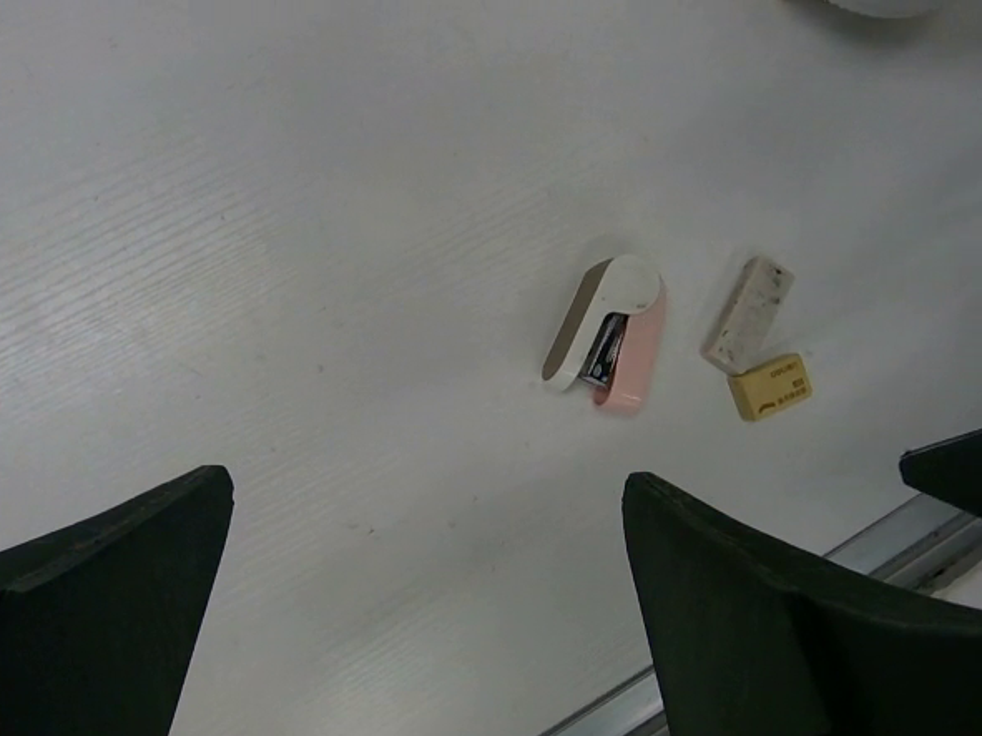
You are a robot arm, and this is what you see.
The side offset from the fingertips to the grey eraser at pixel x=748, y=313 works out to 6 inches right.
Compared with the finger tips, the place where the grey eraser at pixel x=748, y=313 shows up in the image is higher.
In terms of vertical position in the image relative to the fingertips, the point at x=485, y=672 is further down.
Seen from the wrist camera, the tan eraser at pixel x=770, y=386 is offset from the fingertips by 6 inches right.
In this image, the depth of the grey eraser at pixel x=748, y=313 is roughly 12 inches.
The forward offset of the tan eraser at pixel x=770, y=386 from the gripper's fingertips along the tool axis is 5 inches.
